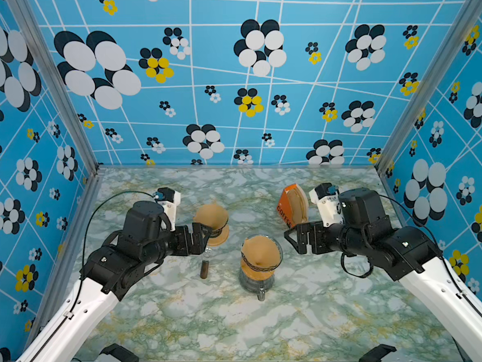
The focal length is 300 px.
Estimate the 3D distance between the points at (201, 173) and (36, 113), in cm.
59.2
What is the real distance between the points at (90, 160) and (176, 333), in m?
0.760
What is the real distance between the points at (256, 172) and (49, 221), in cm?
76.3
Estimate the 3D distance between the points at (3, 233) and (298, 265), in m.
0.842
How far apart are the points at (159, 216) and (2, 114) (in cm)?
54.9
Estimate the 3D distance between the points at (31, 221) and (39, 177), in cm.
13.5
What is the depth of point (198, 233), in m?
0.634
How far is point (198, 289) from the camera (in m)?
0.919
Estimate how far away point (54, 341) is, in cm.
42.4
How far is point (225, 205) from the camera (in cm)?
111.0
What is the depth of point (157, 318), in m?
0.859
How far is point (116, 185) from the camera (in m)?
1.171
